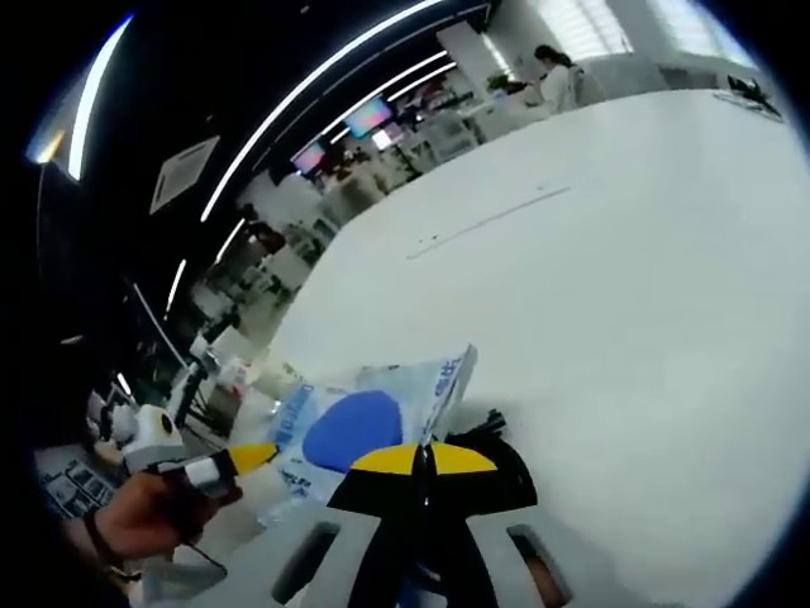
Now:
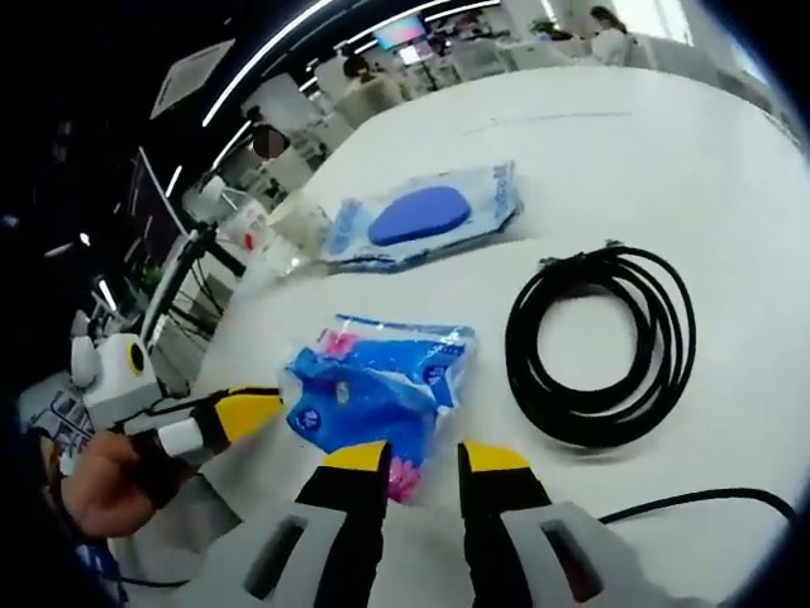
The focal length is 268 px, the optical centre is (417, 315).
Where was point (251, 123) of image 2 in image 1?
[245, 221]
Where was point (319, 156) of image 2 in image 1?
[313, 252]
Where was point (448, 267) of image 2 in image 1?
hidden
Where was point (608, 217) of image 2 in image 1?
[513, 370]
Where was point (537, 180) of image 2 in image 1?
[456, 328]
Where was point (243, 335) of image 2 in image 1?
hidden
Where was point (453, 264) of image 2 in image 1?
hidden
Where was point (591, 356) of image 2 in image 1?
hidden
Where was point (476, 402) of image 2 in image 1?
hidden
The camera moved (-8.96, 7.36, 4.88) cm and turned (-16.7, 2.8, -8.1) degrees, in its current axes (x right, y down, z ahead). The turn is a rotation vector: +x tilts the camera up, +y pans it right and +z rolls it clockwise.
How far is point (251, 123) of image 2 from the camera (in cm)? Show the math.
Match in image 1: (245, 221)
Lens distortion: too large to triangulate
Depth by eye ≈ 302.2 cm
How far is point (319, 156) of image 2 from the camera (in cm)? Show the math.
Match in image 1: (313, 252)
Lens distortion: too large to triangulate
Depth by eye ≈ 286.2 cm
